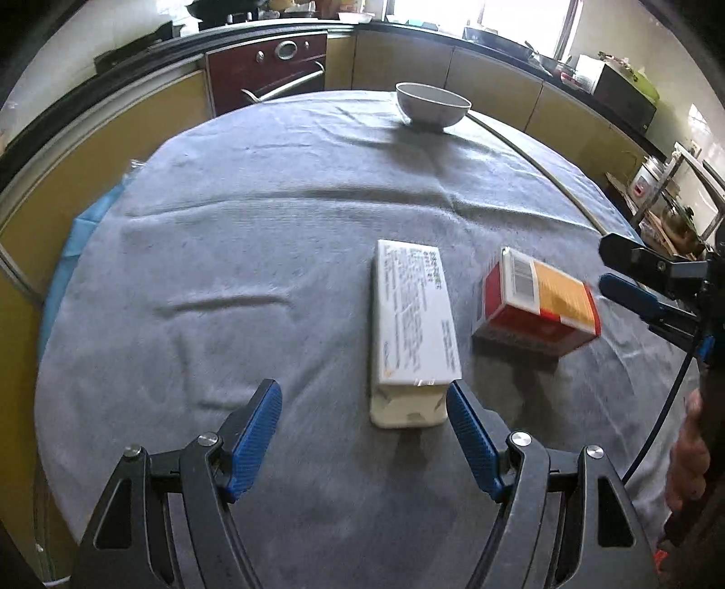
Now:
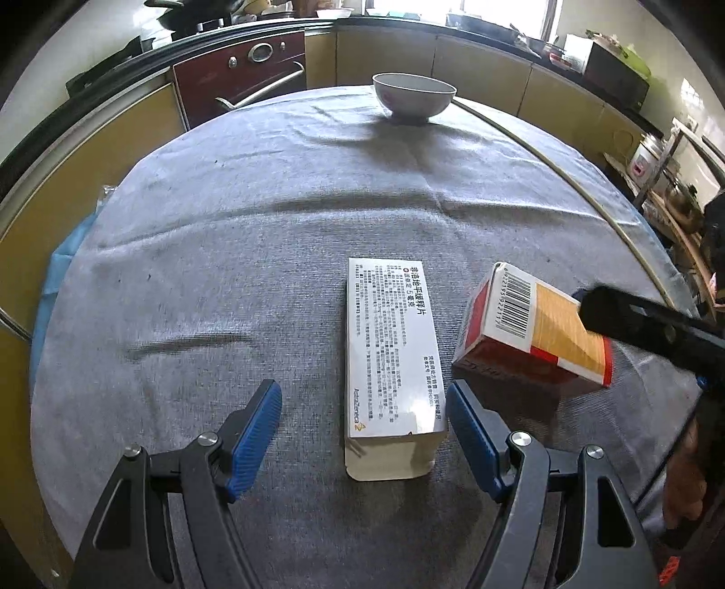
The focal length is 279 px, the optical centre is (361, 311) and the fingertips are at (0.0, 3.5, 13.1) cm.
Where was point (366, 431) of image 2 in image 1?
[393, 378]
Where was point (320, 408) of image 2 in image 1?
[350, 361]
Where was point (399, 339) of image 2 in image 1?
[420, 306]
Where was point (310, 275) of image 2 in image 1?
[341, 252]
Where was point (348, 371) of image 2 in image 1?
[378, 329]
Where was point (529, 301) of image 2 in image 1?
[531, 276]
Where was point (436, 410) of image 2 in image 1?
[451, 364]
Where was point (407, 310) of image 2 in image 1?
[427, 284]
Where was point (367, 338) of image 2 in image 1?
[394, 303]
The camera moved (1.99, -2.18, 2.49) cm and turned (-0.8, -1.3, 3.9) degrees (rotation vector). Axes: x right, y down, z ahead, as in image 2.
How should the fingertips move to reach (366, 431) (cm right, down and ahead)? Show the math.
Match in image 1: (393, 378)
Lens distortion: too large to triangulate
Depth ≈ 11.4 cm
Right of the camera ≈ 0.2 cm
Down from the camera ≈ 5.3 cm
Offset = (right, down, depth) − fingertips = (0.2, 5.3, 11.4) − (0.0, 3.5, 13.1) = (0.2, 1.8, -1.7) cm
Between the fingers? maybe
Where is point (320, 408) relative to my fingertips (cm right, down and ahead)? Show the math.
Match in image 1: (350, 361)
Lens distortion: small
Corrected for the turn = (350, 361) rotated by (0.8, 1.3, -3.9) degrees = (360, 357)
Disparity in y = 357 − 408 = -51 px
Pixels from centre = 357 − 311 = 46 px
Depth = (focal length × move down − pixels from centre × move ahead) / disparity = (279 × (-2.18) − 46 × 2.49) / (-51) = (-608.22 − 114.54) / (-51) = -722.76 / (-51) = 14.2 cm
Right of the camera ≈ -2.2 cm
Down from the camera ≈ 5.2 cm
Offset = (right, down, depth) − fingertips = (-2.2, 5.2, 14.2) − (0.0, 3.5, 13.1) = (-2.2, 1.7, 1.1) cm
Between the fingers? no
